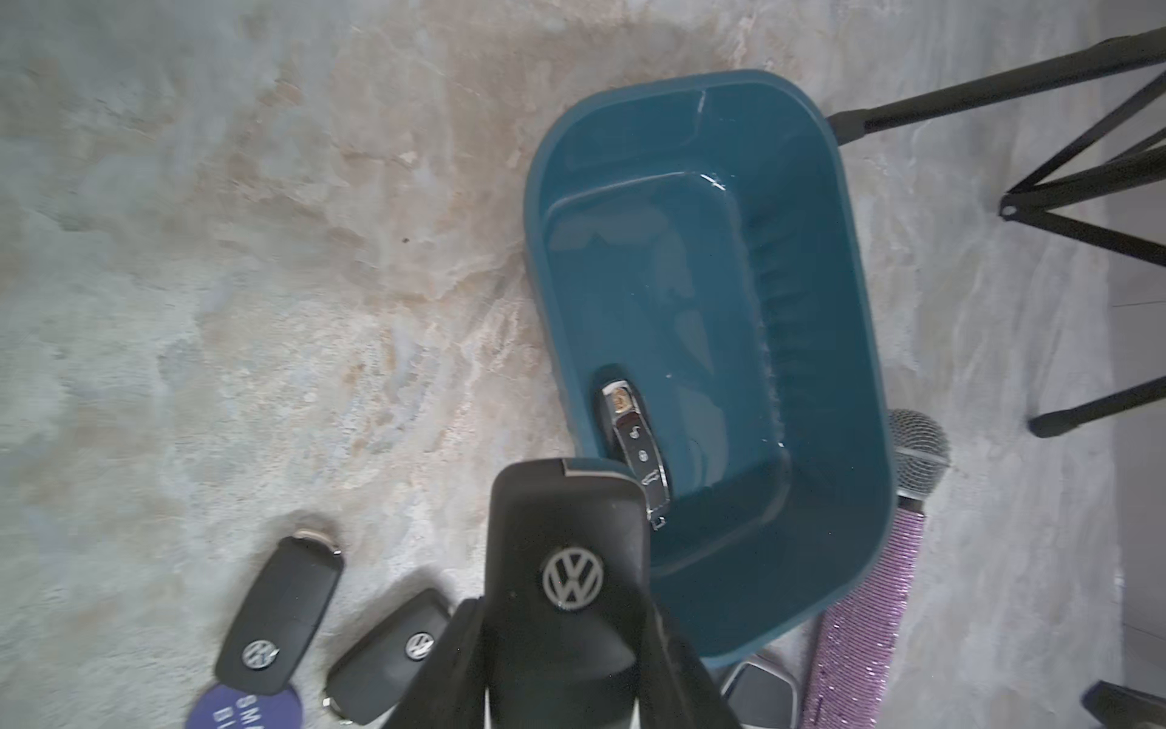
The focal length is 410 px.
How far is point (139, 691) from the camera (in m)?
0.180
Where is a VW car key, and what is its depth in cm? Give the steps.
Position in the image: (285, 603)
Endpoints: (246, 595), (315, 630)
Size in pixels = √((315 - 246)² + (630 - 595)²) = 77 px
True size ≈ 3.3 cm
Distance = focal length × true size / size in pixels = 410 × 3.3 / 77 = 17.6 cm
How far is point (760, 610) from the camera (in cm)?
21.4
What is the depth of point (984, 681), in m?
0.345
